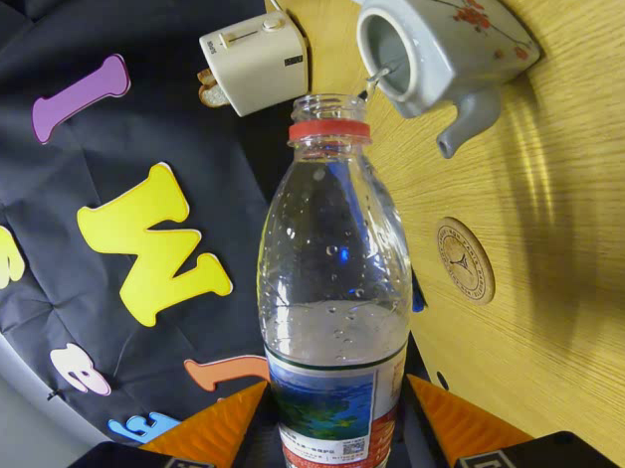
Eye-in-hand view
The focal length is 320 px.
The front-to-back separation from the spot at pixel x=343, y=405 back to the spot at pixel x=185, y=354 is 21.2 in.
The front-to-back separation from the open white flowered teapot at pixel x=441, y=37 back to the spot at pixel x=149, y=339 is 21.3 in.
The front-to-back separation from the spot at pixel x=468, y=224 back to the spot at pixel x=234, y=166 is 11.0 in.
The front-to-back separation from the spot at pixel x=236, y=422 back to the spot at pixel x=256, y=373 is 21.3 in.
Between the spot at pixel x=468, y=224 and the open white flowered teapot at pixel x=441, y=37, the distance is 8.5 in.
